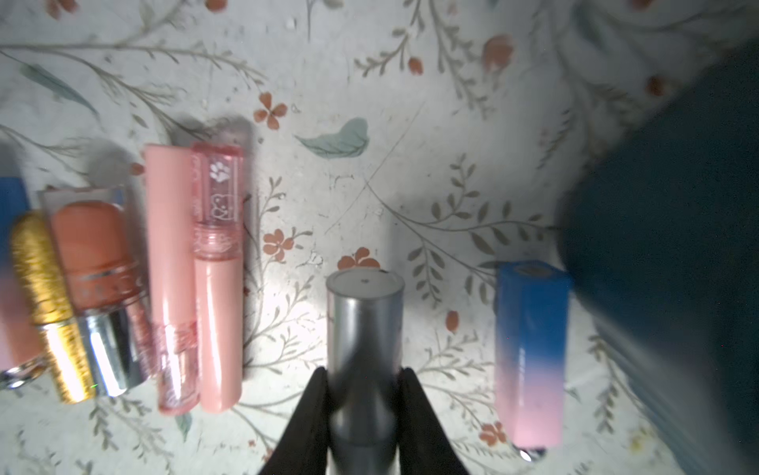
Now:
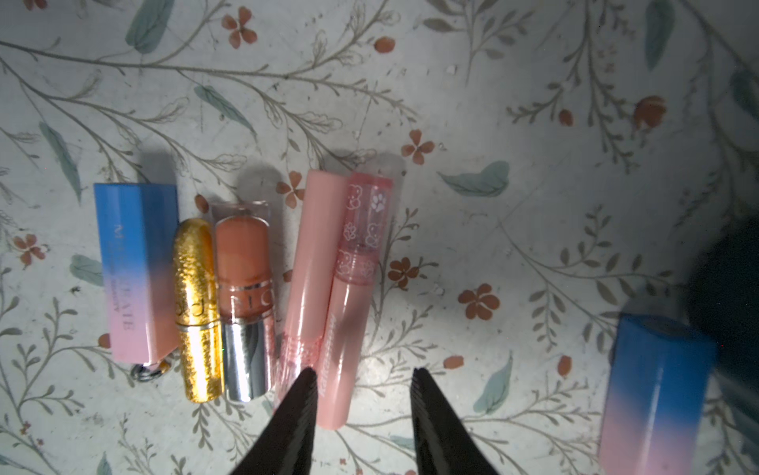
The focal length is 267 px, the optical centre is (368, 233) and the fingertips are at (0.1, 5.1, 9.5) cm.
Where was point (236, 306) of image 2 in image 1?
[85, 297]
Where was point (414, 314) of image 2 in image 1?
[296, 286]
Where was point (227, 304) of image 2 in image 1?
[77, 296]
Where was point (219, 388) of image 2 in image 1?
[96, 385]
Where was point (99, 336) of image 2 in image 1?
out of view
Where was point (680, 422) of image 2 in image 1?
[548, 362]
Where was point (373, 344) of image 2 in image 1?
[261, 322]
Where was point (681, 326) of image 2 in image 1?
[549, 268]
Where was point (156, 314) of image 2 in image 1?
[8, 316]
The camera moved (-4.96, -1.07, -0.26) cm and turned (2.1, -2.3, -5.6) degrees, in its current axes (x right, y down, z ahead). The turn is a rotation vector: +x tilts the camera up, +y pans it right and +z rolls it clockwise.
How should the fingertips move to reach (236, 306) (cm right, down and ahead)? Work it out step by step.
Same point in image 1: (85, 297)
Lens distortion: small
With the camera's turn undone = (85, 297) rotated by (-2.1, 2.3, 5.6) degrees = (100, 278)
Parallax in x = 100 - 236 = -136 px
Pixels from centre = 100 - 368 = -268 px
Depth = (focal length * move right - pixels from centre * move ahead) / parallax = (267 * (-4.96) - (-268) * (-0.26)) / (-136) = (-1324.32 - 69.68) / (-136) = -1394 / (-136) = 10.2 cm
Right of the camera ~ -5.1 cm
Down from the camera ~ 2.6 cm
From the fingertips = (right, down, depth) - fingertips = (-5.1, 2.6, 10.2) - (0.1, 5.1, 9.5) = (-5.2, -2.5, 0.7) cm
If I closed now, would that point be between the fingertips? no
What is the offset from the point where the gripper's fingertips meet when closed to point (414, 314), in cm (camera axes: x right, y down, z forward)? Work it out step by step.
Same point in image 1: (296, 286)
Lens distortion: small
With the camera's turn undone = (296, 286) rotated by (-2.1, 2.3, 5.6) degrees = (302, 289)
Parallax in x = 302 - 414 = -112 px
Pixels from centre = 302 - 368 = -66 px
Depth = (focal length * move right - pixels from centre * move ahead) / parallax = (267 * (-4.96) - (-66) * (-0.26)) / (-112) = (-1324.32 - 17.16) / (-112) = -1341.48 / (-112) = 12.0 cm
Right of the camera ~ 2.0 cm
Down from the camera ~ 3.4 cm
From the fingertips = (right, down, depth) - fingertips = (2.0, 3.4, 12.0) - (0.1, 5.1, 9.5) = (1.9, -1.7, 2.5) cm
If I closed now, would that point be between the fingertips? no
